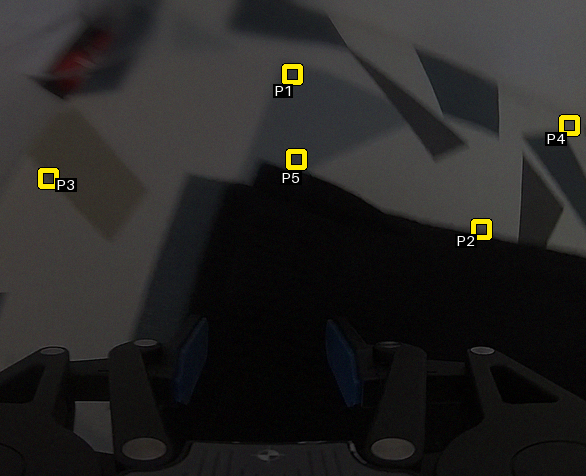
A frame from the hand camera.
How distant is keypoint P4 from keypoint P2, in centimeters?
Roughly 30.8cm
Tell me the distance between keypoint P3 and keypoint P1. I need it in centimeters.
Roughly 19.5cm
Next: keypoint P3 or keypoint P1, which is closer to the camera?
Keypoint P3
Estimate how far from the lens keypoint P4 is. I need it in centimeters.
Roughly 43.6cm
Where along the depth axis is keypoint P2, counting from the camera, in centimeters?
Roughly 26.8cm
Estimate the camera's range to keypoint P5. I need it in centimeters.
Roughly 25.7cm
